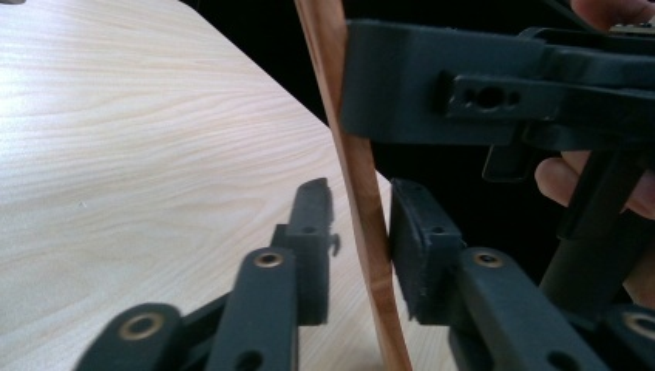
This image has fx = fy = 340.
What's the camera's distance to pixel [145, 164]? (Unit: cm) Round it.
Approximately 22 cm.
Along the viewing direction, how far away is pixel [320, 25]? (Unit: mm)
That's 73 mm.
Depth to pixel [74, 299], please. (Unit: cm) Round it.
Around 14 cm.
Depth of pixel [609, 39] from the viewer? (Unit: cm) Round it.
11 cm or so.
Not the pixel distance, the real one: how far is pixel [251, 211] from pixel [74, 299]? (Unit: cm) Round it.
Close to 12 cm.
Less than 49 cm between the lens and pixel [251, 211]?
Yes.
